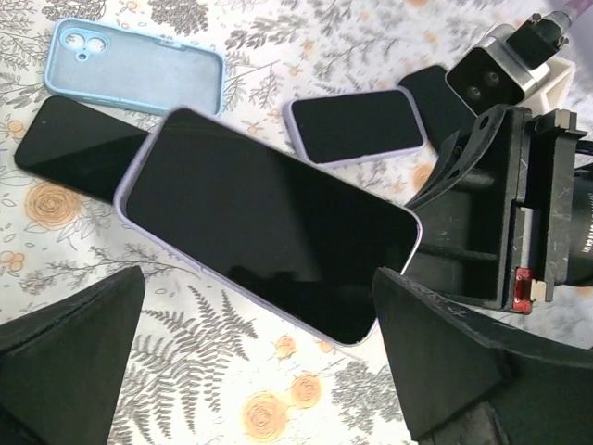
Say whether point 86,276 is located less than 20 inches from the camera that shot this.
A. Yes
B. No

A

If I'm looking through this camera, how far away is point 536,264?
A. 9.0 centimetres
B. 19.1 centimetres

B

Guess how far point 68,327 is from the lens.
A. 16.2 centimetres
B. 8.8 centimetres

B

